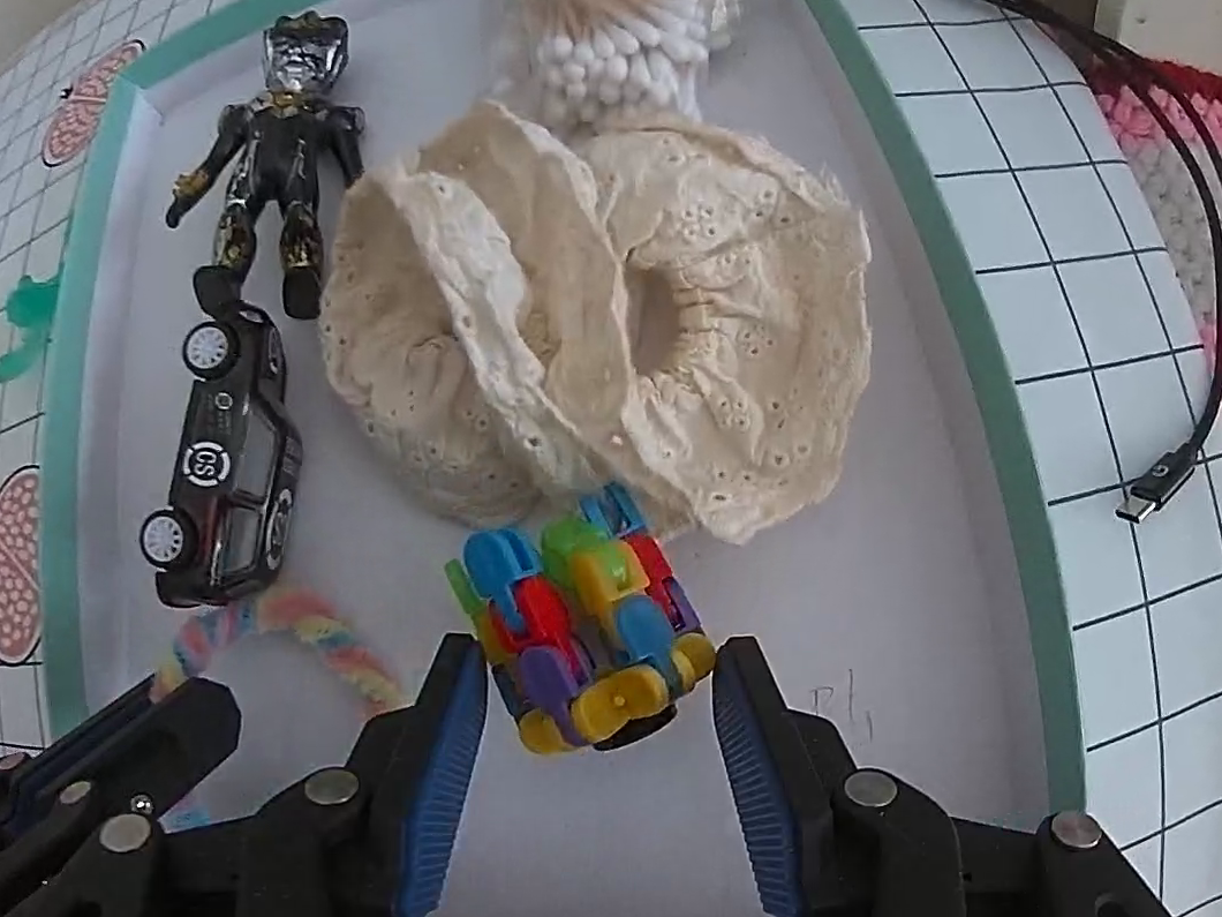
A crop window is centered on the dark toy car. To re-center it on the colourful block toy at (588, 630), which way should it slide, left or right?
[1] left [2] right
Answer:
2
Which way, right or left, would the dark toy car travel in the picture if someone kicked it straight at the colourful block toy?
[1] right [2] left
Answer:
1
